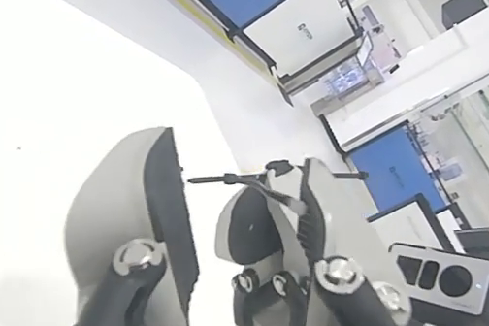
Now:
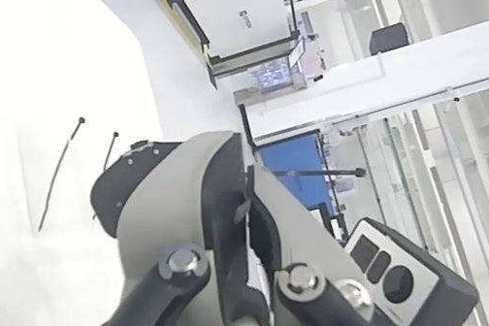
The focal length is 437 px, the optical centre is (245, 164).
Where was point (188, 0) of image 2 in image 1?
[247, 30]
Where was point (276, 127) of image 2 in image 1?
[361, 129]
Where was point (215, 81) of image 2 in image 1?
[290, 99]
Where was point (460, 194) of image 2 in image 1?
out of view
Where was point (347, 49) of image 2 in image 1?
[420, 31]
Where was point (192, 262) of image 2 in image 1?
moved
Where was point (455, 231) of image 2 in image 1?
out of view
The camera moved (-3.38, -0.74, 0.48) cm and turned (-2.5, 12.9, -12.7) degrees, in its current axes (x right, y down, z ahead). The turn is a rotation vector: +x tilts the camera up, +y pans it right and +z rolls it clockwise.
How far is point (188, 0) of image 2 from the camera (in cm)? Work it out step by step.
Match in image 1: (247, 30)
Lens distortion: small
With the camera's turn undone = (247, 30) rotated by (2.5, -12.9, 12.7) degrees = (180, -1)
Parallax in x = 180 - 188 = -8 px, too small to triangulate
Depth ≈ 314.5 cm
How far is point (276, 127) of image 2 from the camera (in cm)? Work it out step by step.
Match in image 1: (361, 129)
Lens distortion: small
With the camera's turn undone = (361, 129) rotated by (2.5, -12.9, 12.7) degrees = (268, 126)
Parallax in x = 268 - 276 = -8 px, too small to triangulate
Depth ≈ 386.7 cm
